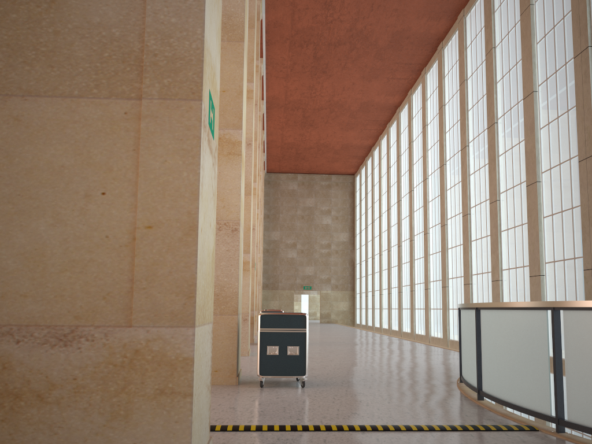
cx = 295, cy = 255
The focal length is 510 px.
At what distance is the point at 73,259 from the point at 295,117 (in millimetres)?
39398

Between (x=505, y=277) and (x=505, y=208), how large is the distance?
2.94m

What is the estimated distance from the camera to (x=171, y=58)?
186 inches

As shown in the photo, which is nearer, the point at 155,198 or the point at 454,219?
the point at 155,198

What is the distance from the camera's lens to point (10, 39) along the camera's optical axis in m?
4.69

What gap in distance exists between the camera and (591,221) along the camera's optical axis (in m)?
15.8

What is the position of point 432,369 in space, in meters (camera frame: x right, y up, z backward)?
(3.80, -3.16, -14.22)

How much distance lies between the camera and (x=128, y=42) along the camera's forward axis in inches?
187

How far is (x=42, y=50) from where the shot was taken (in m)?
4.70

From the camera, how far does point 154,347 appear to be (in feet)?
14.6

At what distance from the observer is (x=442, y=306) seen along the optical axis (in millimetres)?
29130

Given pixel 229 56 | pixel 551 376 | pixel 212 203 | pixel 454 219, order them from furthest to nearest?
pixel 454 219 → pixel 551 376 → pixel 229 56 → pixel 212 203

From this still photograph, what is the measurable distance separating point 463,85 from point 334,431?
78.8 ft

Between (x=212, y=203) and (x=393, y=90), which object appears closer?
(x=212, y=203)

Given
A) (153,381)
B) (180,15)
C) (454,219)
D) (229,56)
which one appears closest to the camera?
(153,381)

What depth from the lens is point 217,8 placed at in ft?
19.0

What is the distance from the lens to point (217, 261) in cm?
1113

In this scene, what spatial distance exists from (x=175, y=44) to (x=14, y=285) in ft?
8.54

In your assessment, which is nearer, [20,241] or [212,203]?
[20,241]

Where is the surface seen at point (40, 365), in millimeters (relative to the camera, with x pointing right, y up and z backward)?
(-2192, -944, -4384)

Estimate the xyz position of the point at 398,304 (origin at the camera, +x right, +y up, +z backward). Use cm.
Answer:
(791, -379, -3967)

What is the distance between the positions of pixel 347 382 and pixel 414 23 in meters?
23.6

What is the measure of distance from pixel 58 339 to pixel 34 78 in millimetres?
2375
